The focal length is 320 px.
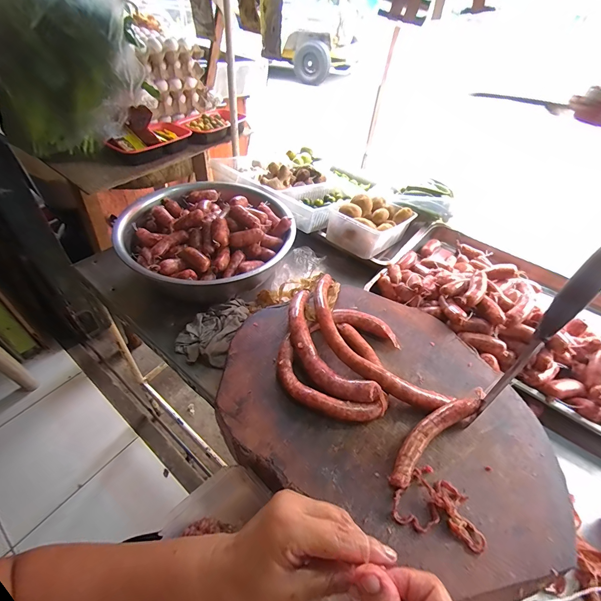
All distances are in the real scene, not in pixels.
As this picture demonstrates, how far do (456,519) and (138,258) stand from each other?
664 mm

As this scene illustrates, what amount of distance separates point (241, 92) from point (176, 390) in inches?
53.75

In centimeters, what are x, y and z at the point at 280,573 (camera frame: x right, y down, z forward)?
(-1.4, 19.2, 23.5)

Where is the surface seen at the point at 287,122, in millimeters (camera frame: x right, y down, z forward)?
(-80, -1054, 1831)

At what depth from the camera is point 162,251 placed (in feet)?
2.02

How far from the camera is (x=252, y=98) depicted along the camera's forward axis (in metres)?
1.52

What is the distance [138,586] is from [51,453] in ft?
3.67

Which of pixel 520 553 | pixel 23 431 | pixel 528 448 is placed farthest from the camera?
pixel 23 431

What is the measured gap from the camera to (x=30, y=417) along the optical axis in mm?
1134

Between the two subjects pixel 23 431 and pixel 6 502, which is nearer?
pixel 6 502

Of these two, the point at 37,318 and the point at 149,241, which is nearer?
the point at 149,241

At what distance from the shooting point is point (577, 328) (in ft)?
2.06

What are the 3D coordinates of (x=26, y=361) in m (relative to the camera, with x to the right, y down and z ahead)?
(-1.082, 0.240, 1.227)

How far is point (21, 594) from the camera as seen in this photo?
0.27 m

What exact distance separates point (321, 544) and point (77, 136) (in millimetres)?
922

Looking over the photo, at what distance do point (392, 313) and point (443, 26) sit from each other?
217.1cm

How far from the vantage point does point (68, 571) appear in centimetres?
28.2

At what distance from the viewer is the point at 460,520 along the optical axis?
367mm

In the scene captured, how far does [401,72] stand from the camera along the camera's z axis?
73.87 inches

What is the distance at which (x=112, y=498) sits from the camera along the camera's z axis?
0.99 meters

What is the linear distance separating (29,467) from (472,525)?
131.4 cm

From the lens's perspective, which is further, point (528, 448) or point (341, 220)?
point (341, 220)

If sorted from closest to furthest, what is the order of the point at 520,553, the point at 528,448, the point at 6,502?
the point at 520,553, the point at 528,448, the point at 6,502
